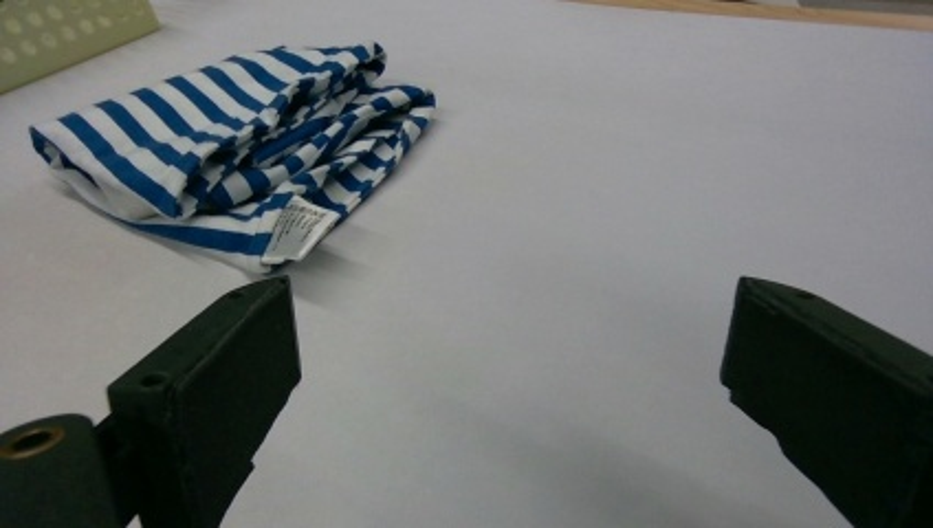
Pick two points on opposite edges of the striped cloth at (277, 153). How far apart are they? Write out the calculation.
Physical span: about 17.3 cm
Edges: (109, 213), (431, 100)
Span in pixels = sqrt((431 - 109)^2 + (213 - 100)^2) = 341 px
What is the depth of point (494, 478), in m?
0.131
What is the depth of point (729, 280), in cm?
17.2
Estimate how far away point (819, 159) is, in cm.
21.6
